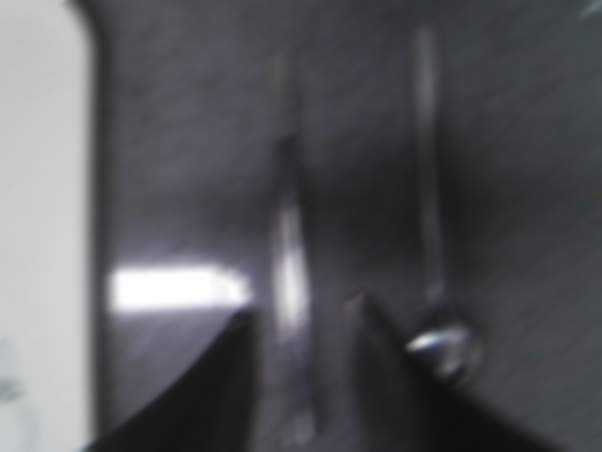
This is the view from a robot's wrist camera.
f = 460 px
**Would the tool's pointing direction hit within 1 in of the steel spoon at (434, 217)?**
No

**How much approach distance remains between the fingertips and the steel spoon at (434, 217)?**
4.1 in

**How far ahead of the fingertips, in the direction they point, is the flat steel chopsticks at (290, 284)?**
3.5 in

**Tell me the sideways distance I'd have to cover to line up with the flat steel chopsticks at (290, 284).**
0.3 in left

